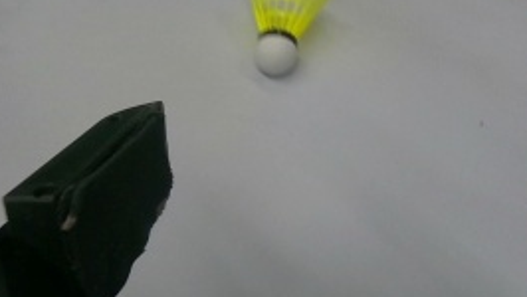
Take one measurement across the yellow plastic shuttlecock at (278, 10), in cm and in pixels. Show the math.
Actual size ≈ 4.7 cm
Endpoints: (255, 13), (322, 7)
Apparent size = sqrt((322 - 255)^2 + (13 - 7)^2) = 67 px
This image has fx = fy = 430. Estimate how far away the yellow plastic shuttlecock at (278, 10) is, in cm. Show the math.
Distance from the camera = focal length * actual size / apparent size = 430 * 4.7 / 67 = 30.2 cm
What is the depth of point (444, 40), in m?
0.335
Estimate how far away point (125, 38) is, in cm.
30.1
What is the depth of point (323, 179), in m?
0.233
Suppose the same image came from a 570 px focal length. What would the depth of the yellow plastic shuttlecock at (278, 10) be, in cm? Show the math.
Distance from the camera = focal length * actual size / apparent size = 570 * 4.7 / 67 = 40.0 cm
